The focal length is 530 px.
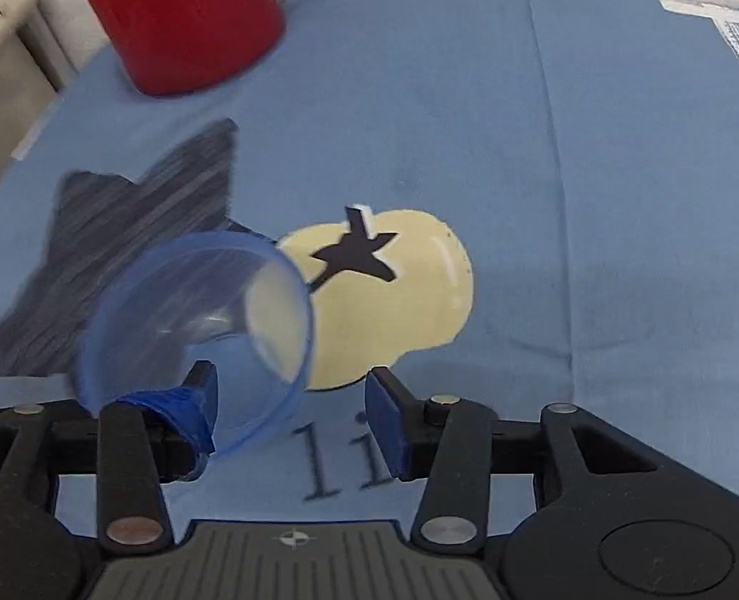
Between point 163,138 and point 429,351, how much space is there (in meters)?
0.23

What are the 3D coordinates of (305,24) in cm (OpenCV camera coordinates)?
(-4.6, -21.6, 38.1)

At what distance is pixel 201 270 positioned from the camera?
9.40 inches

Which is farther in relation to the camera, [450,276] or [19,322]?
[19,322]

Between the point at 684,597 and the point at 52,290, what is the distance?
0.33 metres

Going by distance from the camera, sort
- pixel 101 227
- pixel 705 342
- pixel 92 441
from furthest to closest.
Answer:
pixel 101 227
pixel 705 342
pixel 92 441

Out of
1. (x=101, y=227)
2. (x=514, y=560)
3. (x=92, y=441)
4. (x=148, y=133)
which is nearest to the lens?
(x=514, y=560)

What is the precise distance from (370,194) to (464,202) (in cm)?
5.0

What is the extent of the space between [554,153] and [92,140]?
0.32 meters

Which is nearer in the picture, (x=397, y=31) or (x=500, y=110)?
(x=500, y=110)

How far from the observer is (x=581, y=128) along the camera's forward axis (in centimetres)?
28.0

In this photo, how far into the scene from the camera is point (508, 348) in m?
0.23

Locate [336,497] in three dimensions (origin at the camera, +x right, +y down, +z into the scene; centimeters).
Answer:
(-1.2, 7.9, 20.5)

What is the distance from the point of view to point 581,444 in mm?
86

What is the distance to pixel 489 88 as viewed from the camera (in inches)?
12.16

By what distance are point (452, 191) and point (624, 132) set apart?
4.43 inches

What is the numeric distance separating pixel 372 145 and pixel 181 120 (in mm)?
143

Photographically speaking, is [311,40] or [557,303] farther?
[311,40]

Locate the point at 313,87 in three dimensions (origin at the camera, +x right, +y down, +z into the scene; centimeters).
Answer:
(-3.5, -14.1, 33.7)

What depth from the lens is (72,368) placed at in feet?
0.83

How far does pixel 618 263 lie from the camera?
0.774 ft

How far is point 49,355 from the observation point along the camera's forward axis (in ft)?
0.85

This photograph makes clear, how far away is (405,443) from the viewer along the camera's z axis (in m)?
0.10
